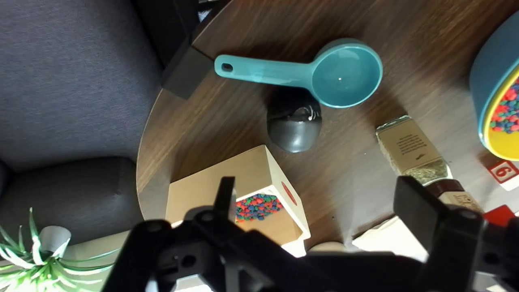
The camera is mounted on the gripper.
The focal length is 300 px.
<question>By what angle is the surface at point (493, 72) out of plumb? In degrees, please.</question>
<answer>25 deg</answer>
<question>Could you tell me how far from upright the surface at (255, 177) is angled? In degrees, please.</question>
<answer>2 deg</answer>
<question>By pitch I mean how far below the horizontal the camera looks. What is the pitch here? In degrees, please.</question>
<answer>45 deg</answer>
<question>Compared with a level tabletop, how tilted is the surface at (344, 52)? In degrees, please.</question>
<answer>29 deg</answer>
